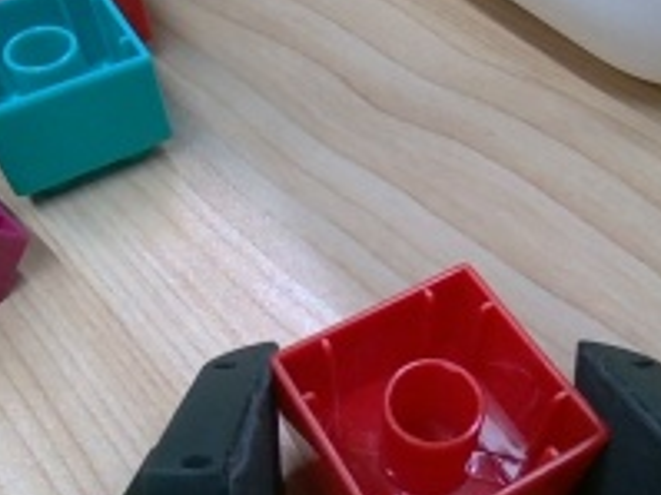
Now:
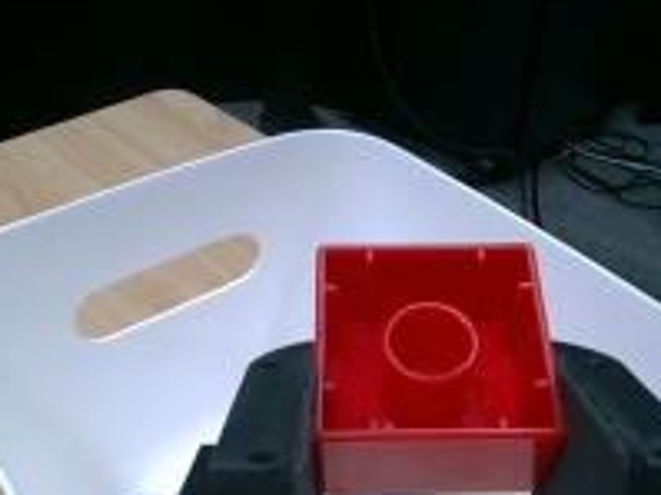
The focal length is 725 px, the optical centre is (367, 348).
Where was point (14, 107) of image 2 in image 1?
out of view
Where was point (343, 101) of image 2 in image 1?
out of view
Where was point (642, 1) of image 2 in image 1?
out of view
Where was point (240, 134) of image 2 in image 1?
out of view
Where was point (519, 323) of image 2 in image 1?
on the gripper
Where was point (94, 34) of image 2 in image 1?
out of view
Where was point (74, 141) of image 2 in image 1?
out of view
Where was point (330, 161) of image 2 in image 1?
out of view
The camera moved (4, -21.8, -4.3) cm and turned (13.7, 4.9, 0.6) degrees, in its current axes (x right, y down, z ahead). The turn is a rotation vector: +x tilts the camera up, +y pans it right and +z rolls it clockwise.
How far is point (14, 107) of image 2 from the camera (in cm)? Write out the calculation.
In image 1: out of view, so can't triangulate
Depth by eye ≈ 110.7 cm
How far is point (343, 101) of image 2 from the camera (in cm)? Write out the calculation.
In image 1: out of view, so can't triangulate
Depth by eye ≈ 161.0 cm
